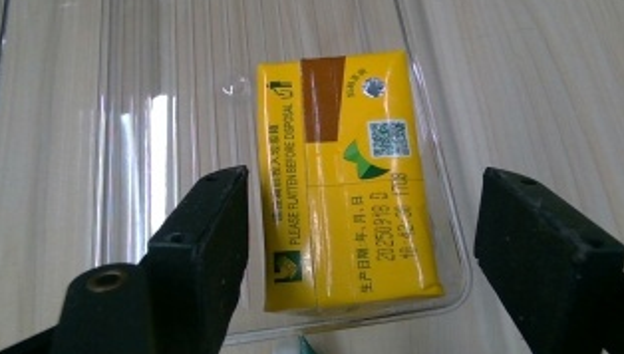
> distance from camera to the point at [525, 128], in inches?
9.0 in
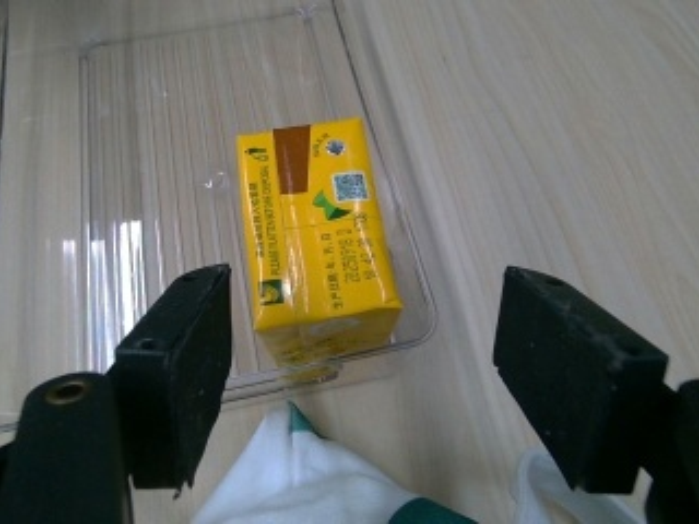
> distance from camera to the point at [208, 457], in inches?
8.4 in
